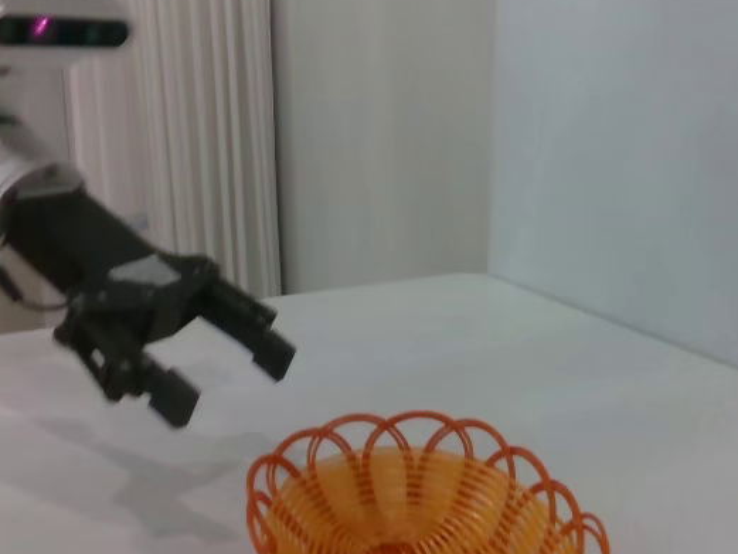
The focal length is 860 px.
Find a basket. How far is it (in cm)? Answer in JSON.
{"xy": [391, 503], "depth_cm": 38.4}
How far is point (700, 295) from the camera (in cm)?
61.5
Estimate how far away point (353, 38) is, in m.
1.47
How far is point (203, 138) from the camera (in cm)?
179.9
